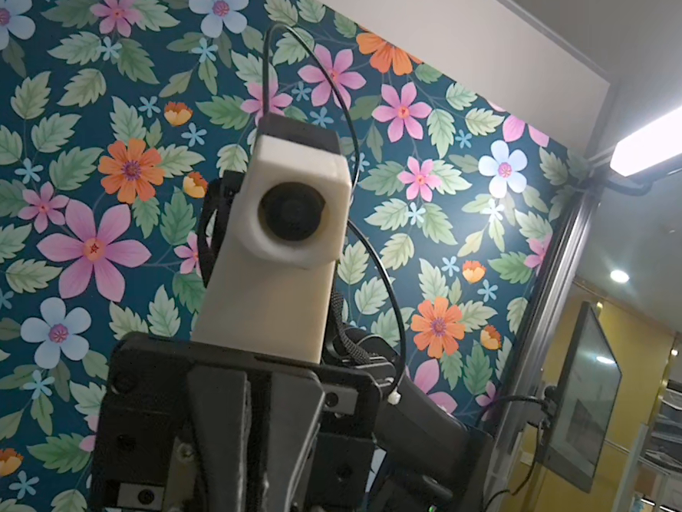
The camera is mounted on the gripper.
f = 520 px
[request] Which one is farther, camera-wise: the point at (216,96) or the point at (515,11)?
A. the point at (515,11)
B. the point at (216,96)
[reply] A
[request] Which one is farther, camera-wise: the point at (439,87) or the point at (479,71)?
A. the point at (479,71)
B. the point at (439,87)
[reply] A
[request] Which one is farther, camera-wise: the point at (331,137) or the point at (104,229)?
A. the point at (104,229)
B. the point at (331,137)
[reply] A
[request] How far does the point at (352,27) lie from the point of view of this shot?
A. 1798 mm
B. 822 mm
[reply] B
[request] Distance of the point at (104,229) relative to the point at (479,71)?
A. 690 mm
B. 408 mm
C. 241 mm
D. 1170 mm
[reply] A
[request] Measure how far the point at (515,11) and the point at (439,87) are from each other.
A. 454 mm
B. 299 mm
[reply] B
